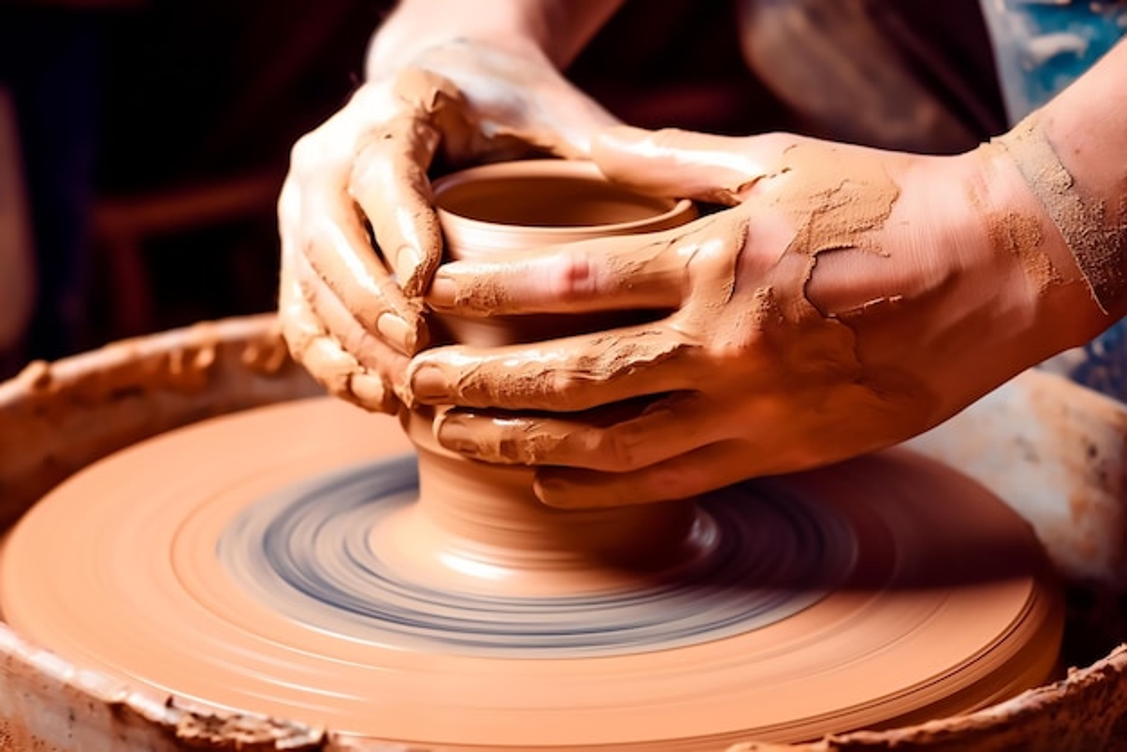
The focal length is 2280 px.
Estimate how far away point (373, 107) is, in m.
0.700
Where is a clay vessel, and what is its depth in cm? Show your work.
Location: (504, 492)
Edge pixels: (526, 592), (537, 161)
Size in pixels = sqrt((537 - 526)^2 + (592 - 161)^2) = 431 px
Real size: about 12.5 cm
Distance = focal length * real size / size in pixels = 2280 * 12.5 / 431 = 66.1 cm
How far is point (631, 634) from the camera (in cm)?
62.7
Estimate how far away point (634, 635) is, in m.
0.626
